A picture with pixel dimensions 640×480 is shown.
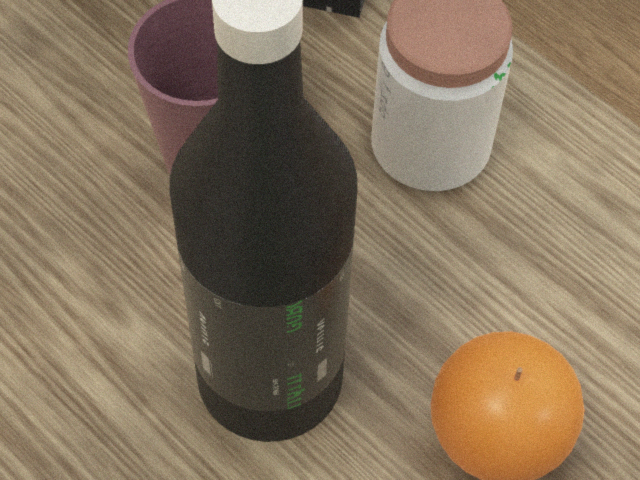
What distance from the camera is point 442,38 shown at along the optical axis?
2.242ft

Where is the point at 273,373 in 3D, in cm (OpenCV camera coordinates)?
(-2.1, 6.1, 62.1)

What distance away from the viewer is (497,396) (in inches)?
25.05

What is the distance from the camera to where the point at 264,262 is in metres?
0.53

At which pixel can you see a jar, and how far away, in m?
(440,89), 0.688 m

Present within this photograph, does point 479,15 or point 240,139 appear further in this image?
point 479,15

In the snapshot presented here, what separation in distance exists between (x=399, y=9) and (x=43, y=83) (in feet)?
0.76

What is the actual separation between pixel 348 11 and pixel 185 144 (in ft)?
1.01

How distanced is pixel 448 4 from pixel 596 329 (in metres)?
0.19

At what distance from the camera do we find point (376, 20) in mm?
831

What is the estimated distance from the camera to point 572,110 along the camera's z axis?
800 mm

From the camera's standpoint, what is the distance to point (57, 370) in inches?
28.02

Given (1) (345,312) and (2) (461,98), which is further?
(2) (461,98)

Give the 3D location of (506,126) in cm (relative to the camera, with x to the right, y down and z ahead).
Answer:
(10.8, -6.6, 79.3)

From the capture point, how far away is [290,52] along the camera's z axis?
0.46 metres

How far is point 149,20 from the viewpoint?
2.312ft

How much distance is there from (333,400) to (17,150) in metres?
0.24

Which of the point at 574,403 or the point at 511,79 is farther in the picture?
the point at 511,79
